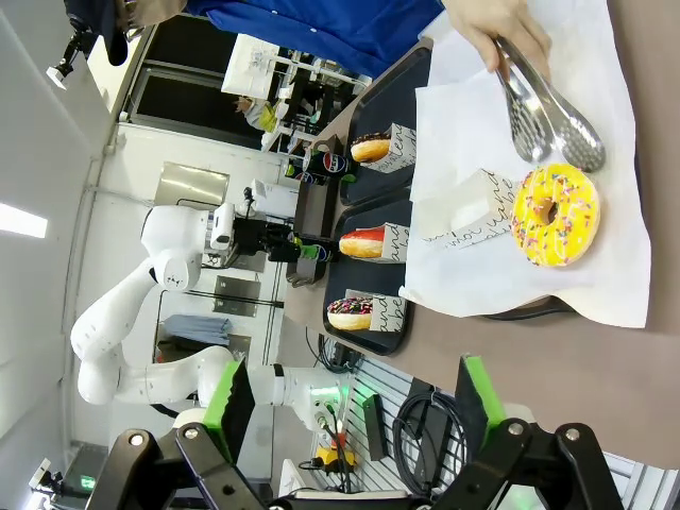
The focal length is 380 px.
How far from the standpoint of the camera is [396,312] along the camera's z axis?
54.2cm

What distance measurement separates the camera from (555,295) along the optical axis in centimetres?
28.5

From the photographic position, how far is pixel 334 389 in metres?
1.03

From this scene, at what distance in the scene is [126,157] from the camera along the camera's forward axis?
3934 millimetres

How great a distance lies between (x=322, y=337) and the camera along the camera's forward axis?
46.45 inches

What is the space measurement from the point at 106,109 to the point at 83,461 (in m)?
3.95

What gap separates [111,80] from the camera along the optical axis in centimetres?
347.9

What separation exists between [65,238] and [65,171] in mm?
678

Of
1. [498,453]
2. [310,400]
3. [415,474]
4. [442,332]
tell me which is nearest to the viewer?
[498,453]

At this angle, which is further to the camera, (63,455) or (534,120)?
(63,455)

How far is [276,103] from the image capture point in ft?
11.09

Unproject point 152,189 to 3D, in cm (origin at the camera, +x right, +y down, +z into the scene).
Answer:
(-217.6, -84.3, 403.3)

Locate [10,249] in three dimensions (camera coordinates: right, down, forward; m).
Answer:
(-2.461, -0.100, 2.100)

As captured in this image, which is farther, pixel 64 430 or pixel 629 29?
pixel 64 430

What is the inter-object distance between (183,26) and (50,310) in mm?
3943

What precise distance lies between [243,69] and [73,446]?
442.7 centimetres

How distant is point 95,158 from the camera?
357.5cm

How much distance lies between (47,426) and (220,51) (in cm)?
486.8

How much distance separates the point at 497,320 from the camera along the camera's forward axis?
1.248ft

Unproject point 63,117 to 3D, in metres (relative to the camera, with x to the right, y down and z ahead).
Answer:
(-2.442, -1.277, 2.585)

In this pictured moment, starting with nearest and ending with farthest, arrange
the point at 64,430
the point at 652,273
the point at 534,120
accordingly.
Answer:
the point at 652,273
the point at 534,120
the point at 64,430

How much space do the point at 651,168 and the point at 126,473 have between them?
368mm

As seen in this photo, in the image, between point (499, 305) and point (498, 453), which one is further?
point (499, 305)
